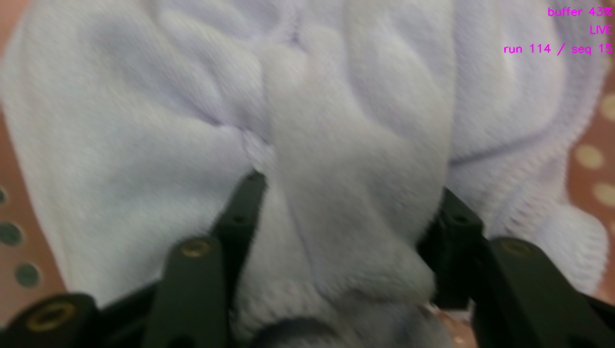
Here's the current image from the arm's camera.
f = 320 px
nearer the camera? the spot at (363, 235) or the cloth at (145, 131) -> the spot at (363, 235)
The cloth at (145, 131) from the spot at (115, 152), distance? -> 1.1 cm
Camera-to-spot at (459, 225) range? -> 7.3 cm
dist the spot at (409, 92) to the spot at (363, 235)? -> 3.7 cm
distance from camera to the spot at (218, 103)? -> 9.9 cm
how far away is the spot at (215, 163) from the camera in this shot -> 10.0 cm
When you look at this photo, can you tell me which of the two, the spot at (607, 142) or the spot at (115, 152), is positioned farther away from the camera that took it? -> the spot at (607, 142)
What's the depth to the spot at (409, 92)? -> 7.7 cm
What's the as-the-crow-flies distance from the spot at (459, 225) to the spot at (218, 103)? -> 7.7 cm
